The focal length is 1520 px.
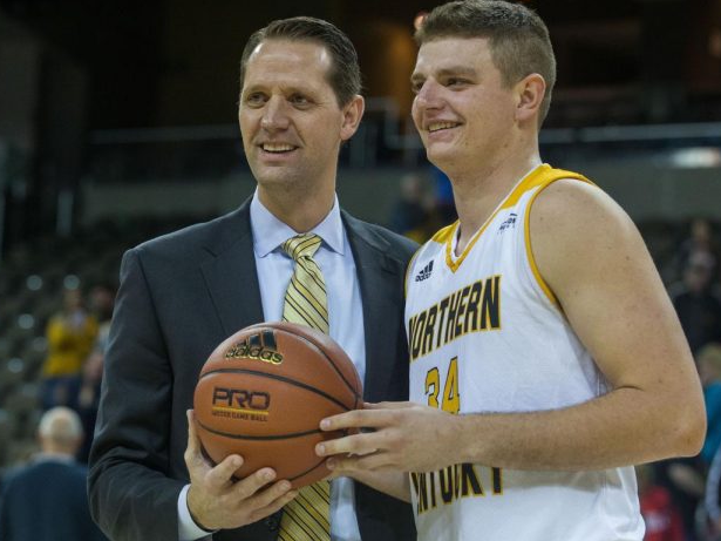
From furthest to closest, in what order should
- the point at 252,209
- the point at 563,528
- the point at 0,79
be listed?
the point at 0,79 > the point at 252,209 > the point at 563,528

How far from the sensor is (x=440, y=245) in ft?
12.0

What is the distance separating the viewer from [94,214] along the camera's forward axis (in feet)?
66.0

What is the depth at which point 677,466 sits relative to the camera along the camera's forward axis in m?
9.90

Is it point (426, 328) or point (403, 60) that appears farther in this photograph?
point (403, 60)

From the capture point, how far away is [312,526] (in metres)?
3.48

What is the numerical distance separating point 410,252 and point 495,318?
0.89m

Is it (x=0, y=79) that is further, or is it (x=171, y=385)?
(x=0, y=79)

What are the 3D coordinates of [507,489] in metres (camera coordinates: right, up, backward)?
(0.30, -0.45, -3.11)

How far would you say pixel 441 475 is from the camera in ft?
10.7

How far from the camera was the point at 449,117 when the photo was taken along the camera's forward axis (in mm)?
3330

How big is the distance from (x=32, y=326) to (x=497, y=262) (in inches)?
549

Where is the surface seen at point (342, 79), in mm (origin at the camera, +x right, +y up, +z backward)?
(-44, 473, -3764)

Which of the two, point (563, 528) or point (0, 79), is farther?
point (0, 79)

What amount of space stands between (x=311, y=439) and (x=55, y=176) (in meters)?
18.0

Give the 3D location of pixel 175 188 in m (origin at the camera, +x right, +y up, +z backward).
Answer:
(-2.39, 1.06, -19.53)

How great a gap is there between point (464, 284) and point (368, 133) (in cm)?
1456

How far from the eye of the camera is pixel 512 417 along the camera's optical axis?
9.74 feet

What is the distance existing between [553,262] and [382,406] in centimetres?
46

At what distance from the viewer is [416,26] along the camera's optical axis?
3579 millimetres

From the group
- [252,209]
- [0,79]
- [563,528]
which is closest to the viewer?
[563,528]

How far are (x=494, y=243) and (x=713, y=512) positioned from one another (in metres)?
6.70

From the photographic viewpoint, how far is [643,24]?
2030cm
